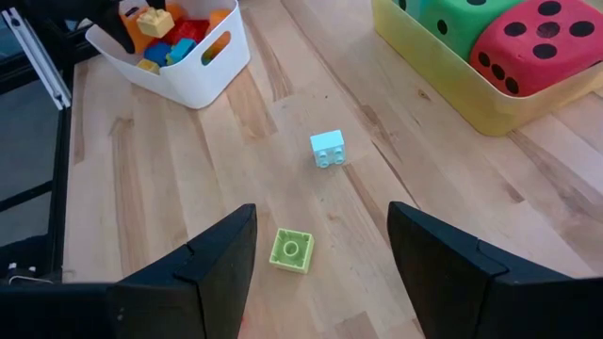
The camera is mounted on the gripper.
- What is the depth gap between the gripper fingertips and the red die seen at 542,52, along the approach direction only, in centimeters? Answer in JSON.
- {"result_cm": 17.7}
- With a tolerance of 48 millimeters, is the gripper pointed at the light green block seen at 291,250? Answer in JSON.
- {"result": false}
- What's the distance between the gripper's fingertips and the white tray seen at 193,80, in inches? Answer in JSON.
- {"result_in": 12.8}
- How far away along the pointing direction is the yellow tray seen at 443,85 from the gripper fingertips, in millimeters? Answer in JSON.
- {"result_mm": 253}
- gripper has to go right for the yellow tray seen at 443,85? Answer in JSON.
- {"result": true}
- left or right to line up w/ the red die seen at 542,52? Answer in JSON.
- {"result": "right"}
